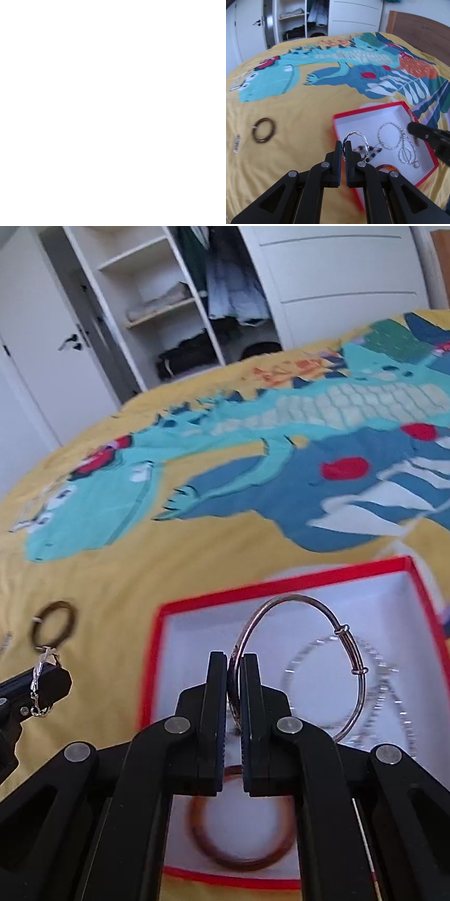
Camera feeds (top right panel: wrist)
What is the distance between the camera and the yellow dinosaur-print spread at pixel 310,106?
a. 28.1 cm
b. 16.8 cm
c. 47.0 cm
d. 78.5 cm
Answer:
a. 28.1 cm
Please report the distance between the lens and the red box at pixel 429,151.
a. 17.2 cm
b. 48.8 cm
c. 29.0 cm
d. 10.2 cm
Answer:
a. 17.2 cm
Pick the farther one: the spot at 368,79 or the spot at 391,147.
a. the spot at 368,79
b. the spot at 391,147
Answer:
a. the spot at 368,79
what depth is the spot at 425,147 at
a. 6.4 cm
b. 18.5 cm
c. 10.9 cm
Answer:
b. 18.5 cm
